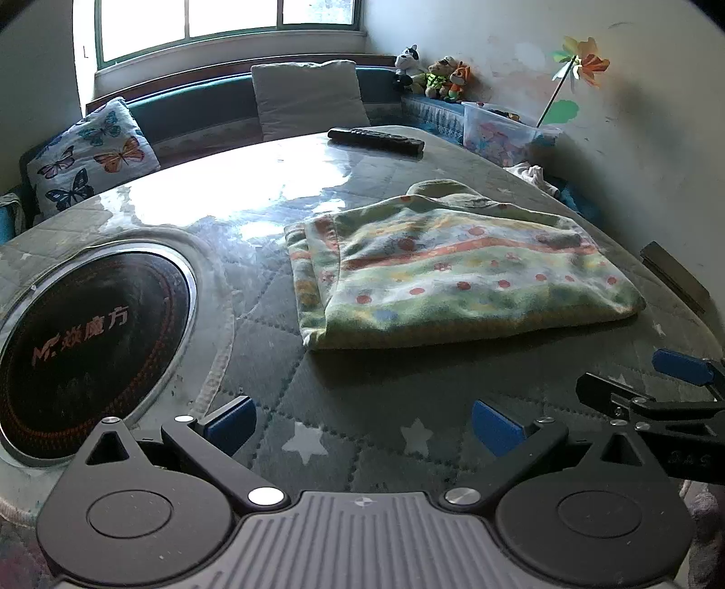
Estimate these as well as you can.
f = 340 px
farther object (the spot at pixel (566,77) | the spot at pixel (369,181))	spot at pixel (566,77)
the spot at pixel (230,215) observed depth (centimetres)	33.2
depth diff the spot at pixel (475,265) - the spot at pixel (328,352) (centimetres)	3.4
closer to viewer the spot at pixel (597,214) vs the spot at pixel (319,490)	spot at pixel (319,490)
distance between the spot at pixel (319,490) and the spot at pixel (597,214) (centimetres)	157.8
